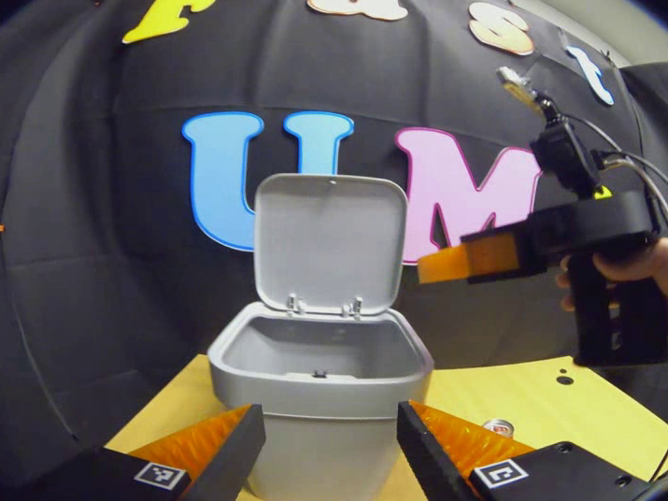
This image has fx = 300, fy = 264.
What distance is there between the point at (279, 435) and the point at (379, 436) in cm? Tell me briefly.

That's roughly 9.6 cm.

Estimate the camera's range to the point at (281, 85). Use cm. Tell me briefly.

That's 49.2 cm.

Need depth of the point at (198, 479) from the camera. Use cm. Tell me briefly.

Around 6.1 cm.

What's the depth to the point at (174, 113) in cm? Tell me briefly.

48.9 cm.

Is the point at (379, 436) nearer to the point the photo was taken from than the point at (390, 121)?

yes

